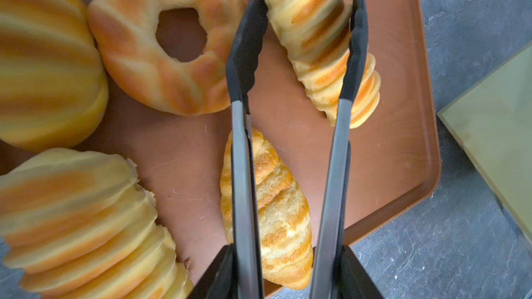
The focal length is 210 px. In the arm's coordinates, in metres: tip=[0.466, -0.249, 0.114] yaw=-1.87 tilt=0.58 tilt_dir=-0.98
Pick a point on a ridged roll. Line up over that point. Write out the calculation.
Ridged roll: at (315, 34)
Spot straight below the gripper: (283, 260)
Offset right in the image ≈ 0.044 m
Offset up in the image ≈ 0.120 m
Image right, in the arm's axes = (cos(yaw), sin(yaw)) = (cos(-1.87), sin(-1.87)) = (-0.295, -0.956)
Image up, in the arm's axes = (-sin(yaw), cos(yaw)) = (0.956, -0.295)
Move = offset right × image right + offset up × image up = 0.044 × (-0.295, -0.956) + 0.120 × (0.956, -0.295) = (0.102, -0.077) m
Goal = tip + move = (0.466, -0.249) + (0.102, -0.077) = (0.568, -0.326) m
Distance to move = √(0.102² + (-0.077)²) = 0.128 m
Already lined up (within 0.02 m)? 0.128 ≥ 0.02, so no
